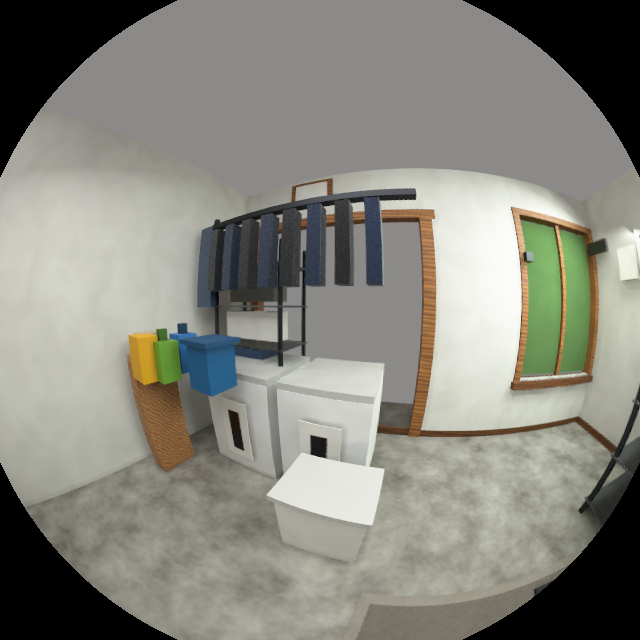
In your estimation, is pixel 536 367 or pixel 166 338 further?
pixel 536 367

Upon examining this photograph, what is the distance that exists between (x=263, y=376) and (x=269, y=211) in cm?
124.2

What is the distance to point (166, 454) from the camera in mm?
1199

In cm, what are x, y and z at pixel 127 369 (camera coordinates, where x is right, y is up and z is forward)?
(-162.6, -41.8, 122.1)

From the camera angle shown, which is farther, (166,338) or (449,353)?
(449,353)

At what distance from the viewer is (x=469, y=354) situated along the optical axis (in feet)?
5.654

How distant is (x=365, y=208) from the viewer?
119.6cm

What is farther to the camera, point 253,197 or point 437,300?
point 253,197

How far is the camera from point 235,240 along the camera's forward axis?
1.635 m

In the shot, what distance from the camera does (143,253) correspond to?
1.329 m

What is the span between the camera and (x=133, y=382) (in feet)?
3.644

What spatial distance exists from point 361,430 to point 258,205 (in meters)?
2.823

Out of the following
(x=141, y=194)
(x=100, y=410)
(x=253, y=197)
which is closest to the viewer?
(x=100, y=410)

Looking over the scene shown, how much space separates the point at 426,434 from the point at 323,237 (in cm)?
223.8

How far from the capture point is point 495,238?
1528 mm

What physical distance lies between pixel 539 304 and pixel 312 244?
252.1 centimetres

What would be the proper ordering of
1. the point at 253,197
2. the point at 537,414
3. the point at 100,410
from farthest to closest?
1. the point at 253,197
2. the point at 537,414
3. the point at 100,410

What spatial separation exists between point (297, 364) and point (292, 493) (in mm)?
1098

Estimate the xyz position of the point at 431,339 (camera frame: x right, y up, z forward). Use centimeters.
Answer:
(108.3, -18.9, 185.0)

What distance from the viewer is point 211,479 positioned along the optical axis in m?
1.235

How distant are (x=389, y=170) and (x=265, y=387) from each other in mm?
2479

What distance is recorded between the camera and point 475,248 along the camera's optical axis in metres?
1.631

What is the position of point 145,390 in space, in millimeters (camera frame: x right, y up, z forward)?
(-1308, -528, 1138)
